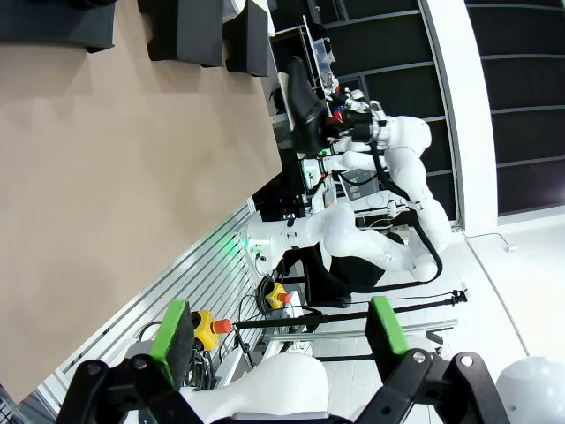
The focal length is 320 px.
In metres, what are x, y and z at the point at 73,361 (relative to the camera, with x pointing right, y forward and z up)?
(-0.355, 0.425, -0.247)

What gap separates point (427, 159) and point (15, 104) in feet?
14.534

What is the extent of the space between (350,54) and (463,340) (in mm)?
3654

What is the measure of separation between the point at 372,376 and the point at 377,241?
1553mm

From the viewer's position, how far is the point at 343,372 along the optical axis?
2.175m

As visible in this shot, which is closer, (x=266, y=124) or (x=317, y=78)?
(x=266, y=124)

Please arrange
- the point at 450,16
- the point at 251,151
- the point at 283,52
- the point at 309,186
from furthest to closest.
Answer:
the point at 283,52 > the point at 450,16 > the point at 309,186 > the point at 251,151

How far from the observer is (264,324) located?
2.895 feet

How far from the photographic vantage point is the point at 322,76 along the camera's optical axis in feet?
13.045

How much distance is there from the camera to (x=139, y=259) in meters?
0.470

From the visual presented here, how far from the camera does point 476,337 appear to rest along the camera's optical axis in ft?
6.932

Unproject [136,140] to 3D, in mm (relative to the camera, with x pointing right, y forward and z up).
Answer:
(-247, 495, 130)

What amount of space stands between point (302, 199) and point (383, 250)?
54.09 inches

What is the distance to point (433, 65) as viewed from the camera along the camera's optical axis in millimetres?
3522

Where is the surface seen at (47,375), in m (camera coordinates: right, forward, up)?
(-0.273, 0.266, -0.185)

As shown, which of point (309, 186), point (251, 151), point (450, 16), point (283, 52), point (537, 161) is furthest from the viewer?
point (283, 52)

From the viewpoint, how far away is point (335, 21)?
12.265ft

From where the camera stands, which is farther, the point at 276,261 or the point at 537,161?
the point at 537,161

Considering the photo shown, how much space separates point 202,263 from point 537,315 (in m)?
2.723

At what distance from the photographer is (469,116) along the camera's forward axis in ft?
10.989

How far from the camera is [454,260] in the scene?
3281mm

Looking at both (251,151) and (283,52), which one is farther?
(283,52)

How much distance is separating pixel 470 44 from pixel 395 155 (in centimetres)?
353.8
